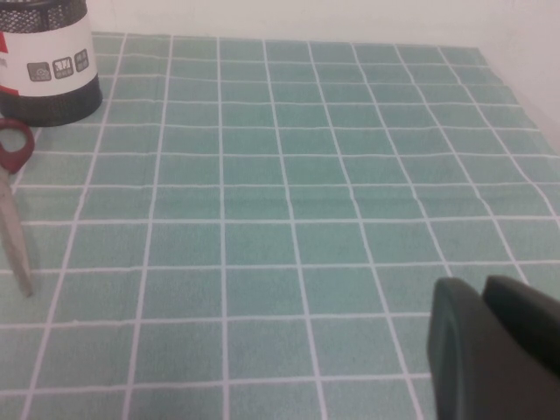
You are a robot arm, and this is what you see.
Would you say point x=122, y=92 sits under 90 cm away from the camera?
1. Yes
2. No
1. Yes
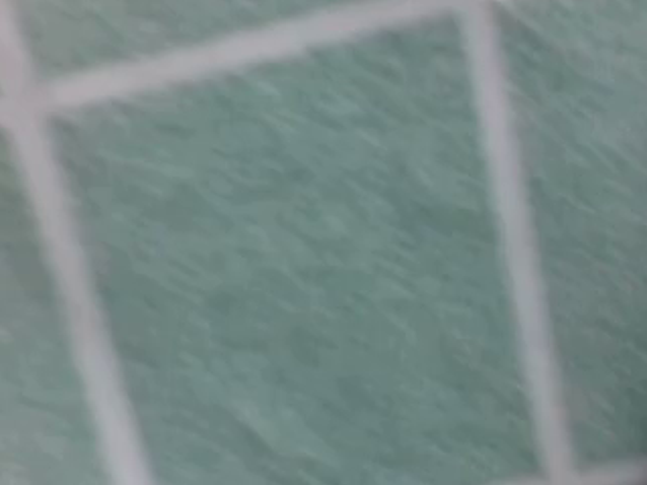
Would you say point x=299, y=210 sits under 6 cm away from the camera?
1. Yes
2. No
2. No
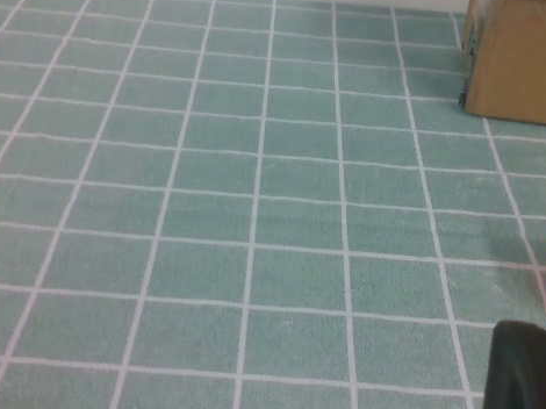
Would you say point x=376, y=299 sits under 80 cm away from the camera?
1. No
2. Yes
2. Yes
